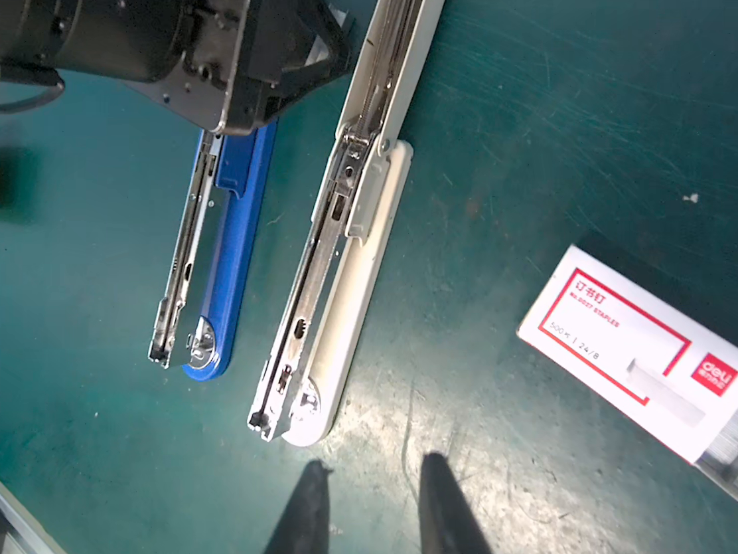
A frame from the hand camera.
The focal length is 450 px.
nearer item, the spot at pixel (8, 256) vs the blue stapler located at (231, 246): the blue stapler located at (231, 246)
extra depth of the spot at pixel (619, 137) over the spot at pixel (448, 539): 9.6cm
the white stapler located at (350, 274) depth from viewpoint: 21.7cm
camera-nearest of the spot at pixel (701, 331) and the spot at pixel (249, 467): the spot at pixel (701, 331)
nearest to cam (the spot at pixel (331, 460)|the spot at pixel (612, 540)): the spot at pixel (612, 540)
direct distance the white stapler located at (350, 274)–the spot at pixel (619, 137): 12.6cm
